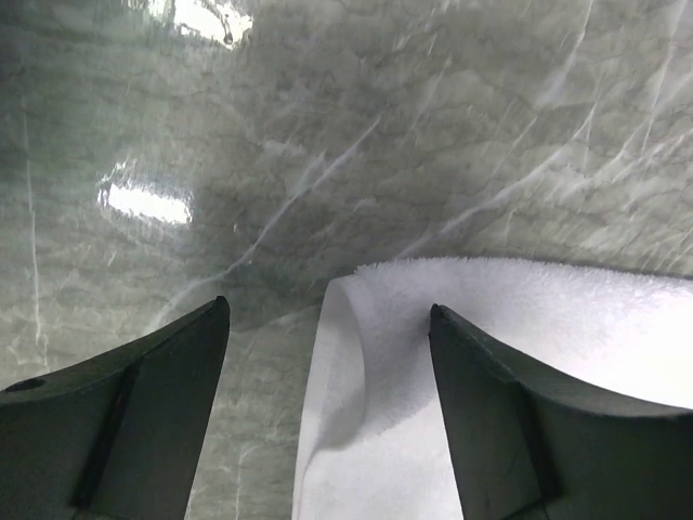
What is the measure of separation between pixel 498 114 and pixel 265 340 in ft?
0.400

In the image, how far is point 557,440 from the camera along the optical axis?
0.200 ft

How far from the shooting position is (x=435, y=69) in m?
0.137

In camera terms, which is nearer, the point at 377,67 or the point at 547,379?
the point at 547,379

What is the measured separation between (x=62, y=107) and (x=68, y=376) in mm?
90

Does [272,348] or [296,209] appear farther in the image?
[272,348]

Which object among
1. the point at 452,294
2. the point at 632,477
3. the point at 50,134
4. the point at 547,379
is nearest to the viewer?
the point at 632,477

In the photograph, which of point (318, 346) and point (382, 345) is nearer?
point (382, 345)

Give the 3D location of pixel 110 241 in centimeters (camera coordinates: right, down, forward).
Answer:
(-8.2, -0.8, 14.8)

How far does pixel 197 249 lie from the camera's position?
0.153 metres

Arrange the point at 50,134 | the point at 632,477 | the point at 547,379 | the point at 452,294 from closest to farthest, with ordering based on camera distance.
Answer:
the point at 632,477 → the point at 547,379 → the point at 50,134 → the point at 452,294

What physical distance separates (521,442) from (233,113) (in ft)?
0.395

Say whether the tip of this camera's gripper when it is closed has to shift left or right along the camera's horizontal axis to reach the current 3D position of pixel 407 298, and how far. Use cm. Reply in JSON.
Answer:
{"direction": "right", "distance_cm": 2.9}

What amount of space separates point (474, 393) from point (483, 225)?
3.14 inches

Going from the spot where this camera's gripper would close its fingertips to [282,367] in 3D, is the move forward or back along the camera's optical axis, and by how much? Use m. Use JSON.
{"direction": "forward", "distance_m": 0.030}

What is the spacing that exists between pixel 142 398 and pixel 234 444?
11.9 cm

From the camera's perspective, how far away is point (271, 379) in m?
0.181

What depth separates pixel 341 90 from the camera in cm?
13.6

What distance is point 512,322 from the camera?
164 mm

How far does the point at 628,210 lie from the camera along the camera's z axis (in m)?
0.167

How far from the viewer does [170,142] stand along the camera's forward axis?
136 mm

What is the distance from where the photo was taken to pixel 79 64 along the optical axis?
0.124 meters

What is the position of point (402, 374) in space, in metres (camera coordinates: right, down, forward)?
(0.021, 0.042, 0.159)

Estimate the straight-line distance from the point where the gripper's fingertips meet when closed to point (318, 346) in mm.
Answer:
32

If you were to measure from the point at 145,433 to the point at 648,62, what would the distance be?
0.617 feet

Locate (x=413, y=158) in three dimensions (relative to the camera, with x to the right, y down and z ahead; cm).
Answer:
(2.4, -3.6, 14.8)

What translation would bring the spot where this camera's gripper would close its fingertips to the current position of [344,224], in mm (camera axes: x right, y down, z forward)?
(6, -32, 6)
